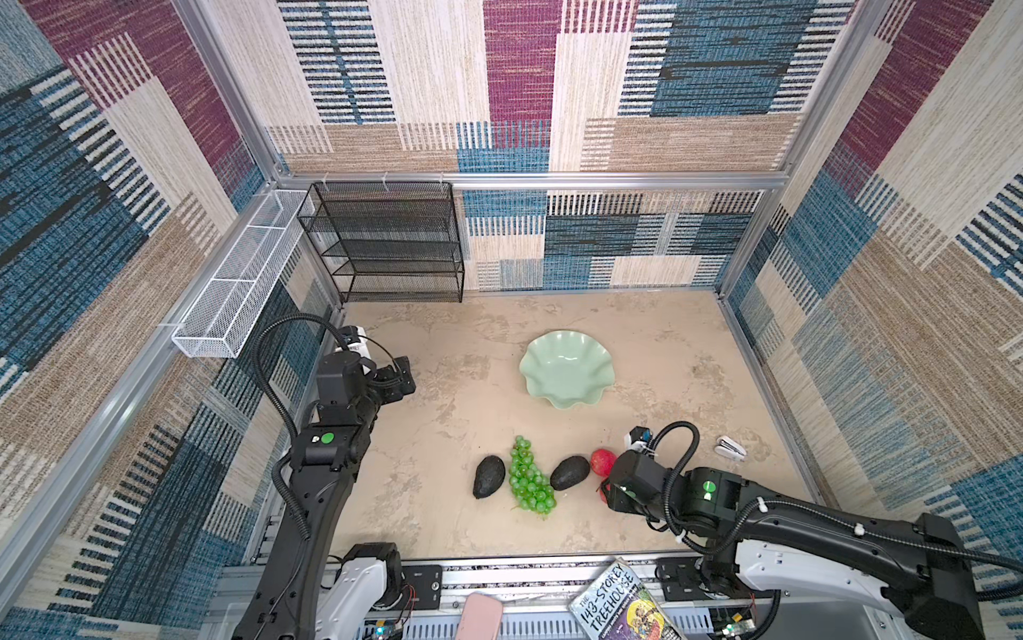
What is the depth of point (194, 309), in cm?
67.5
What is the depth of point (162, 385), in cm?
65.4
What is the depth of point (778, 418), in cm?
101.4
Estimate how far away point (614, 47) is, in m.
0.767
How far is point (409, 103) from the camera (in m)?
0.839
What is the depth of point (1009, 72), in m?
0.535
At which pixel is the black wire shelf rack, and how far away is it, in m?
(380, 241), 1.125 m
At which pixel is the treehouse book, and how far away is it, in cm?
(617, 605), 70.9 cm
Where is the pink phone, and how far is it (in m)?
(482, 616), 0.701 m
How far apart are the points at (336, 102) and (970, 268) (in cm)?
112.4
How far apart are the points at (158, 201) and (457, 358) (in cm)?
66.6
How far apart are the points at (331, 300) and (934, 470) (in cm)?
140.7
